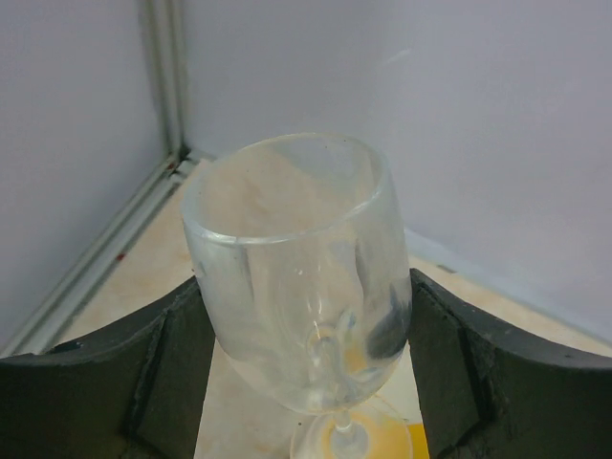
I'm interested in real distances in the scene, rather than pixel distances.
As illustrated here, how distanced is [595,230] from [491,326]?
0.450 m

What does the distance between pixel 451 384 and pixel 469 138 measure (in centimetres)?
36.7

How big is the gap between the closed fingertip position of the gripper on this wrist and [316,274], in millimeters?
57

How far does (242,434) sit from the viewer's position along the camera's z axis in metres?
0.391

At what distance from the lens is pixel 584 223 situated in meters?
0.429

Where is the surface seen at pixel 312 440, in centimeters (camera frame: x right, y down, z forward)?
(0.1, 21.6, 38.0)

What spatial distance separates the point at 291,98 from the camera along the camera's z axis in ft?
1.501

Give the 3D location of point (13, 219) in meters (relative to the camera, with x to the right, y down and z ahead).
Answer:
(-0.286, -0.010, 0.355)

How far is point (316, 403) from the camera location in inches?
4.35

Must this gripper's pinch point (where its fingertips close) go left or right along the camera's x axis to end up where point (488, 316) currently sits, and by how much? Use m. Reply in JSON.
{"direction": "right", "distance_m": 0.045}

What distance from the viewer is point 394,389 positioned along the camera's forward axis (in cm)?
40.9

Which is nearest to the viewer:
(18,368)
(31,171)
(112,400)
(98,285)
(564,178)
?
(18,368)

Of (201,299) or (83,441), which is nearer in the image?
(83,441)

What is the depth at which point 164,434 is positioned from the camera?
0.300 ft

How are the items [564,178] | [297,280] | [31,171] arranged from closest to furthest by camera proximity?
[297,280]
[31,171]
[564,178]

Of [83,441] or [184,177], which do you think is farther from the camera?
[184,177]

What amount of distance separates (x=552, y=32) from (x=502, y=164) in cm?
14.4

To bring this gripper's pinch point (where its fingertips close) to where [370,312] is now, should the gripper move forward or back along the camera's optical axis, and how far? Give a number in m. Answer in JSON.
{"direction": "back", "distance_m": 0.044}

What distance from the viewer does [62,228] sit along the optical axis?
1.405ft

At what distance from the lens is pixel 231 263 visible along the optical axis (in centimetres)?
9.4

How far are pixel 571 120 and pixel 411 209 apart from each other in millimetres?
219

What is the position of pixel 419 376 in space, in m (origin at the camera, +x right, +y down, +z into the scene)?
(0.036, 0.048, 0.123)

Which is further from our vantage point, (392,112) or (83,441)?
(392,112)

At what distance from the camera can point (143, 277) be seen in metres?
0.451

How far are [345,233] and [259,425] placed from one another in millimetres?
378

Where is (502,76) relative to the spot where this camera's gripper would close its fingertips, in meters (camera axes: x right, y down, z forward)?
(0.176, -0.162, 0.193)

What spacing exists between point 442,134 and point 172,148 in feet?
1.273
